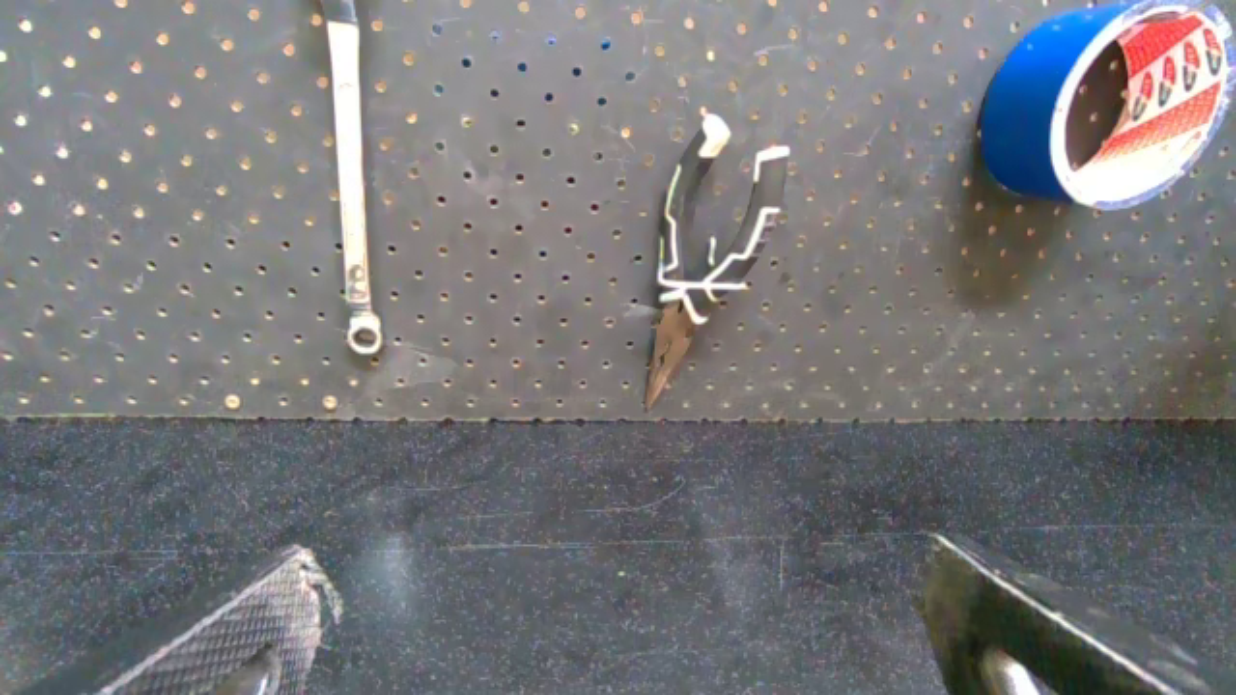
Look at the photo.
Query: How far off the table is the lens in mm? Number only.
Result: 234
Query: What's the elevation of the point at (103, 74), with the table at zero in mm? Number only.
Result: 179
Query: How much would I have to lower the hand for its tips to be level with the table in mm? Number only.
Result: 154
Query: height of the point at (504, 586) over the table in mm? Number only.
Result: 0
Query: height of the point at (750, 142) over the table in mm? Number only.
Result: 168
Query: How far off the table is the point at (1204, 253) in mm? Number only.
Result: 121
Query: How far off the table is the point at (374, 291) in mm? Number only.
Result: 80
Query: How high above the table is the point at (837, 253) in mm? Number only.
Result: 112
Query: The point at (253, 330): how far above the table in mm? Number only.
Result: 56
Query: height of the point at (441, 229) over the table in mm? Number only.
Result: 115
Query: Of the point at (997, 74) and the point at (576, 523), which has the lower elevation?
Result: point at (576, 523)
